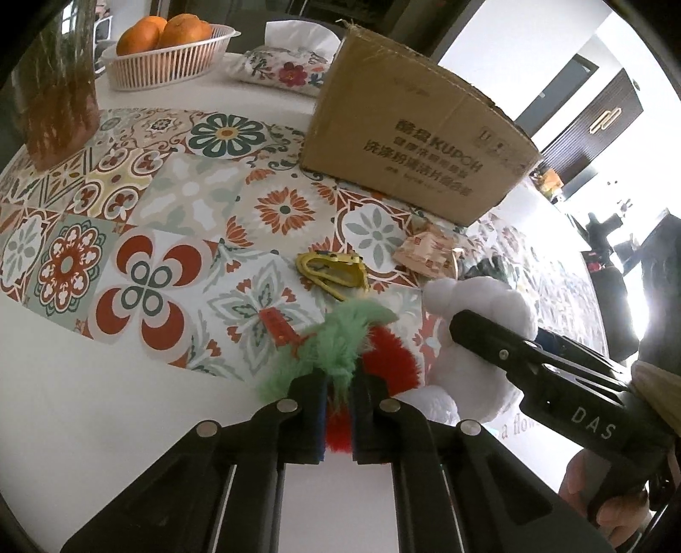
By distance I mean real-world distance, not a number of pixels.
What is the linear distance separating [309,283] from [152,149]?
230 millimetres

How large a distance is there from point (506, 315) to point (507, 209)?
1.429ft

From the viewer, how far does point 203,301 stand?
16.8cm

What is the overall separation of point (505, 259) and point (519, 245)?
89 mm

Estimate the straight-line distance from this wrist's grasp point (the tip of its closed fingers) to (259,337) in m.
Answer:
0.069

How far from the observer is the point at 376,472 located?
0.524 feet

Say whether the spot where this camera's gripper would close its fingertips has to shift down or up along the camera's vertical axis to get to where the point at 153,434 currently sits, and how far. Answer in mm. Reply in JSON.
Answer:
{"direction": "down", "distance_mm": 60}

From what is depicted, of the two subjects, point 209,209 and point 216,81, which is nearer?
point 209,209

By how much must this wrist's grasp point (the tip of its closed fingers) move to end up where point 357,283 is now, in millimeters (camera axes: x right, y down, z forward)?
(16, -40, 77)

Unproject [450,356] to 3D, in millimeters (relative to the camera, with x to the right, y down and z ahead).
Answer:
(62, 37, 132)

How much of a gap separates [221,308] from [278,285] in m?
0.047

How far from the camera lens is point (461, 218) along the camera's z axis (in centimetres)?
29.7

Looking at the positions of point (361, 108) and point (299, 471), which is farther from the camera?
point (361, 108)

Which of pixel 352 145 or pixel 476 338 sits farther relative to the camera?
pixel 352 145

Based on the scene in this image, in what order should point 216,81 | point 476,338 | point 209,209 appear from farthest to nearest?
point 216,81, point 209,209, point 476,338

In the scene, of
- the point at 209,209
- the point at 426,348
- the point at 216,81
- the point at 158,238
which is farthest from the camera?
the point at 216,81

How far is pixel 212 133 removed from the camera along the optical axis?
0.236 m

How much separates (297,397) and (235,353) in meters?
0.094

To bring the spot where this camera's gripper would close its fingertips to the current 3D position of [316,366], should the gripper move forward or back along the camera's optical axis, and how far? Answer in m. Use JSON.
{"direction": "back", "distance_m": 0.023}

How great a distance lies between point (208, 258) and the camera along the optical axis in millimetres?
182

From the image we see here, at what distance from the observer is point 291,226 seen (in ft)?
0.721

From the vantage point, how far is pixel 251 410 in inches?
5.96

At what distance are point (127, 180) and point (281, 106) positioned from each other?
233 millimetres

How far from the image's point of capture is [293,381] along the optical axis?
3.79 inches

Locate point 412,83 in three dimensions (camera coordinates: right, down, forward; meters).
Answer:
(0.060, -0.165, 0.155)

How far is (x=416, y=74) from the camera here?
147mm

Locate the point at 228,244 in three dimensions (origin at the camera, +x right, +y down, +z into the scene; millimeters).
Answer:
(-86, -35, 192)
